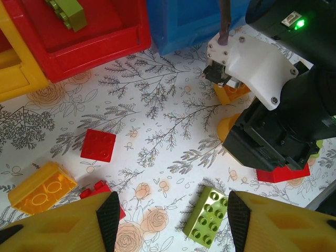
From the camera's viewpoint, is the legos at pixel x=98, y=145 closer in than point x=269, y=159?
No
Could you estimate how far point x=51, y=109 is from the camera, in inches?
9.1 in
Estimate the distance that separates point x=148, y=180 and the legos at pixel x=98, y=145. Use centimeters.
7.4 cm
